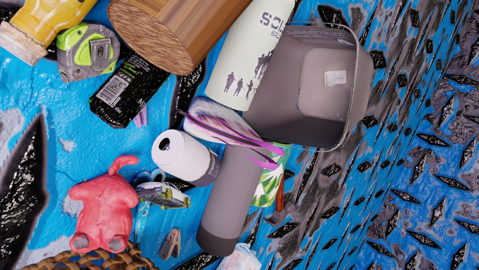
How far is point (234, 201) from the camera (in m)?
0.625
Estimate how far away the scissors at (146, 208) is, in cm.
54.9
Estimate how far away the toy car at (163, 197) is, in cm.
53.5
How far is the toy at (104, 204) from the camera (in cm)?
46.9
